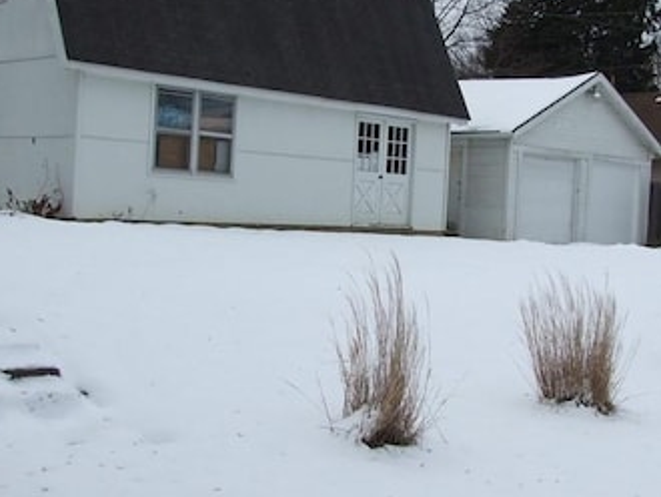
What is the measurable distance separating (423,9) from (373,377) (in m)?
16.5

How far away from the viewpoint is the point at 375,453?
19.4 feet

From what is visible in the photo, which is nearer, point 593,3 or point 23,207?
point 23,207

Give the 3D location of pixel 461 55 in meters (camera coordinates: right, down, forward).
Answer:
(6.14, -9.02, 45.86)

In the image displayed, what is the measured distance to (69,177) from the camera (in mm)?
15013

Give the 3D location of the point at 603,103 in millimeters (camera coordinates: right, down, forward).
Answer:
(6744, -3580, 24034)

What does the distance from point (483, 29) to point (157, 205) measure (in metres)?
33.1

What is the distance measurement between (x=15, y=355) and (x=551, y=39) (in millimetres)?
40929

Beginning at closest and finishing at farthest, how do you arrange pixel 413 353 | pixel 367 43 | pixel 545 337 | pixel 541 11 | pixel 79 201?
pixel 413 353
pixel 545 337
pixel 79 201
pixel 367 43
pixel 541 11

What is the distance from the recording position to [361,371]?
6.31m

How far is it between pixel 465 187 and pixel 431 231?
2.54m

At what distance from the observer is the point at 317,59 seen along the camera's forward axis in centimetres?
1814

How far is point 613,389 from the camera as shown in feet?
24.2

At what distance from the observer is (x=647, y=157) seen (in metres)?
25.6

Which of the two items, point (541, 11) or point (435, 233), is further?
point (541, 11)

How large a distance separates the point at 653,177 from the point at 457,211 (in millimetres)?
12729

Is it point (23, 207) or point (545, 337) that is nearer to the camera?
point (545, 337)

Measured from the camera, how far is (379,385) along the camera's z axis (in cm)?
617

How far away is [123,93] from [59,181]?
1666mm

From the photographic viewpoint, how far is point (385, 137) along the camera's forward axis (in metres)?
19.6

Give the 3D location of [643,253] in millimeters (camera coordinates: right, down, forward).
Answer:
(6022, 96, 18697)

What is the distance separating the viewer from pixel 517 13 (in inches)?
1761

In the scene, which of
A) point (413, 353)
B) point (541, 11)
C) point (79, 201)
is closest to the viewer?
point (413, 353)
